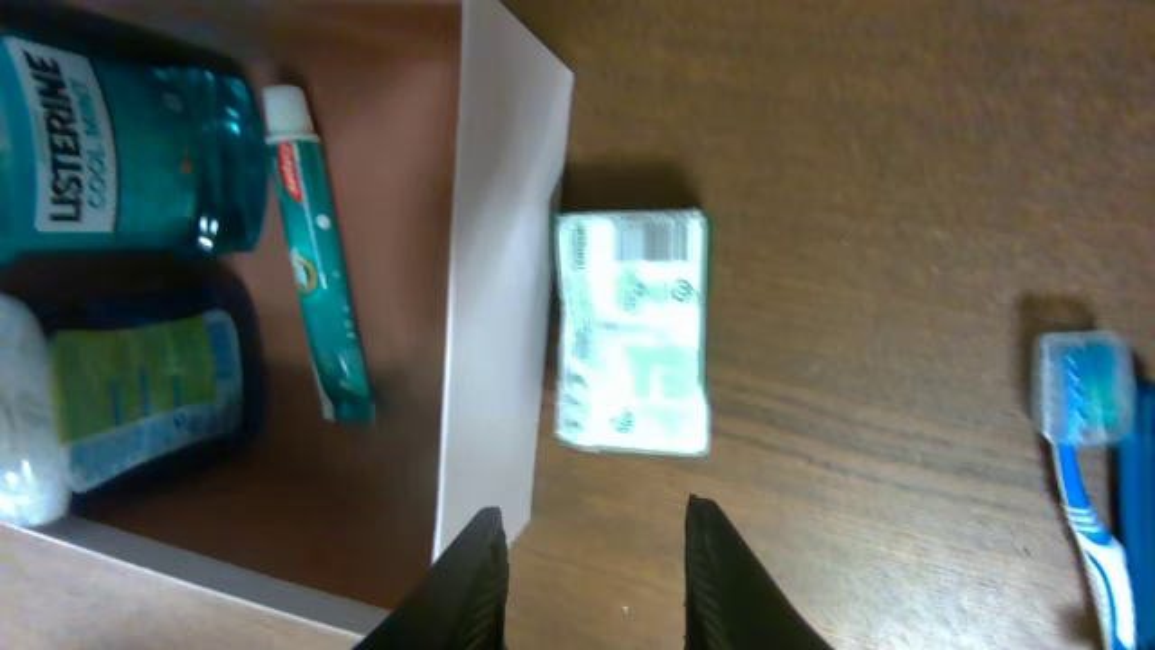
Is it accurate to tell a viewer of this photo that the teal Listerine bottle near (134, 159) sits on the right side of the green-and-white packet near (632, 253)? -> No
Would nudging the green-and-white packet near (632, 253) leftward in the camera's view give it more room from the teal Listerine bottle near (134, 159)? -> No
